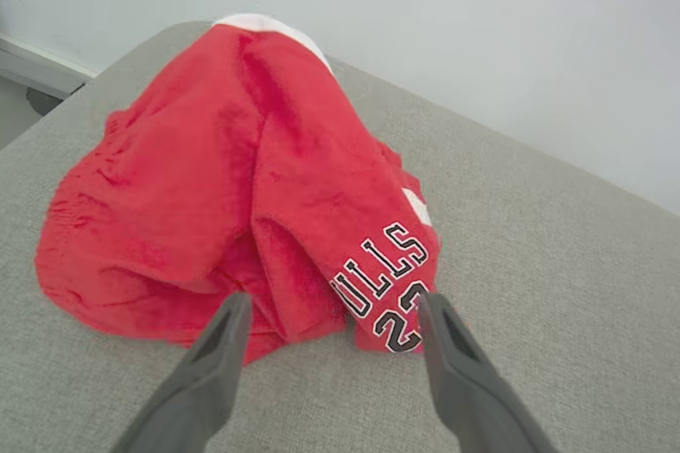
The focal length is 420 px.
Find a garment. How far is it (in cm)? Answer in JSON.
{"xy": [226, 195], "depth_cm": 17.5}
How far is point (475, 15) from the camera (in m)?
0.493
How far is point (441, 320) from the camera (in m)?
0.093
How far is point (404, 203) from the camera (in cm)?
18.8
